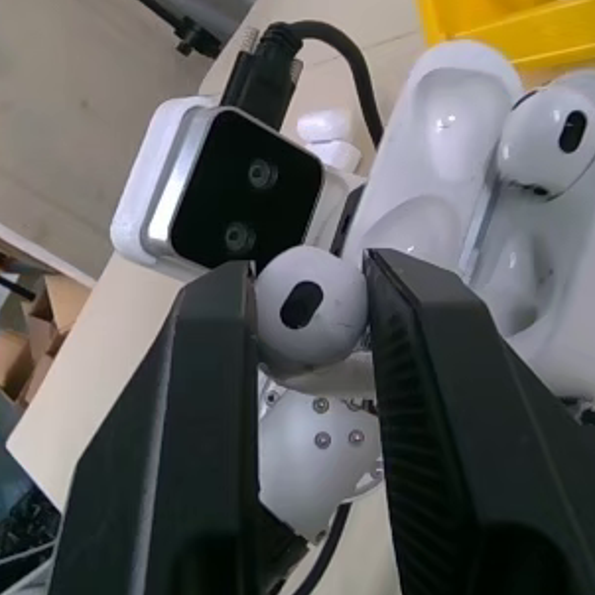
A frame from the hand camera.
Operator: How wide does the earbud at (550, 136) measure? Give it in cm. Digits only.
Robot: 1.5
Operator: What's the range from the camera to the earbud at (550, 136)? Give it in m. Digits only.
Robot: 0.122
